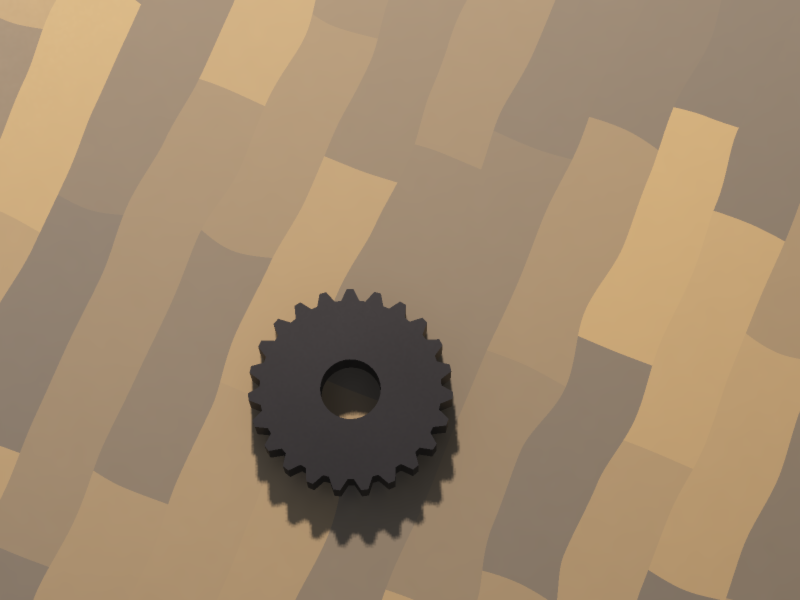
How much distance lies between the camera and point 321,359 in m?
0.552

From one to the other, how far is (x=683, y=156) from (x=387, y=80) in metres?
0.069

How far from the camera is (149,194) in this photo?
0.570m

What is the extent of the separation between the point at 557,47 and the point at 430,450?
0.325 feet

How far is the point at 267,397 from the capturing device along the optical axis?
551mm

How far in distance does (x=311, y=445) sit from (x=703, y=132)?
11.5 centimetres

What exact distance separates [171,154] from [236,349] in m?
0.047

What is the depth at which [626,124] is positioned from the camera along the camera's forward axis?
574 mm

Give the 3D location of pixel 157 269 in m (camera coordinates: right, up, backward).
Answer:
(-0.054, 0.007, -0.567)

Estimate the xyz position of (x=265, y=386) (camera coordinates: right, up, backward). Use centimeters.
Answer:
(-2.9, -1.9, -55.1)

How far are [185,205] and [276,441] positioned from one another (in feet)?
0.197

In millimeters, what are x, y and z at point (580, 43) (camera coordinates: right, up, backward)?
(41, 58, -578)

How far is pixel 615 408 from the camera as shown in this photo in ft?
1.835

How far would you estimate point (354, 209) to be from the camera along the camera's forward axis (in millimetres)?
569

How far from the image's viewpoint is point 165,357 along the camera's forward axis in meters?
0.562

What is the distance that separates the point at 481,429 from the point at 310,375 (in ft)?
0.131

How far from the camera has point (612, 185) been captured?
0.571 metres

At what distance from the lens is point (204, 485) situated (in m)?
0.556
